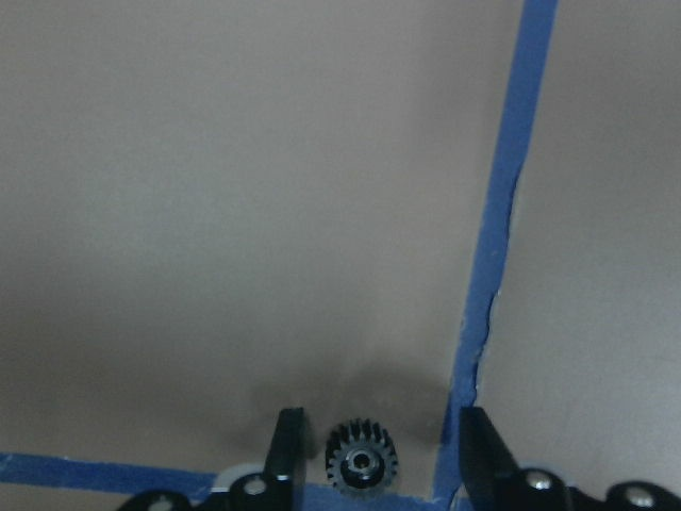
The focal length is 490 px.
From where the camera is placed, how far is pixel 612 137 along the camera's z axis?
0.496 ft

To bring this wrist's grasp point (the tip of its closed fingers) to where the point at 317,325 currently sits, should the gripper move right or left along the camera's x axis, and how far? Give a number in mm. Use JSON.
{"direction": "left", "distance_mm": 20}

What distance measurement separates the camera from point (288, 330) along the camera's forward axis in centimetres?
15.2

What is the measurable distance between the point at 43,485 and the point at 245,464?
0.206 feet

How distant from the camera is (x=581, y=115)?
15.0 centimetres

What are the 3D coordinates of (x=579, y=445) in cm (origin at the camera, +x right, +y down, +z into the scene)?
(7.8, 6.2, 16.3)

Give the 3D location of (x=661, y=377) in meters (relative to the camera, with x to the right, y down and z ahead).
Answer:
(0.105, 0.040, 0.162)

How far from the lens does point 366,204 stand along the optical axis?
149 millimetres

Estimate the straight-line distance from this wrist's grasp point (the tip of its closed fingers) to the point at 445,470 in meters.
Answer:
0.024

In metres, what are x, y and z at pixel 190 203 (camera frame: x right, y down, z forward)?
(-0.045, -0.016, 0.145)

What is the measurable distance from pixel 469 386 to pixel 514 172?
69mm

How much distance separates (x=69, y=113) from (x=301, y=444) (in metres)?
0.117

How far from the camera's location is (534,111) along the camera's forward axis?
0.487 ft

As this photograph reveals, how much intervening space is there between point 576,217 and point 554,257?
0.045 ft

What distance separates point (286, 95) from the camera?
143 mm

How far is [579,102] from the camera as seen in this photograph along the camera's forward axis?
149 millimetres

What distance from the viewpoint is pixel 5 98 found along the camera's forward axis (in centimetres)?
13.9

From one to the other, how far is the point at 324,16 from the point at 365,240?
0.215 ft

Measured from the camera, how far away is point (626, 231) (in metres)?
0.155

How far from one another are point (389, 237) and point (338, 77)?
0.162 feet

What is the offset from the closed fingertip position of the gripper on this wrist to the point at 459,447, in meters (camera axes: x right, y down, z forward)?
(0.024, 0.002, -0.006)
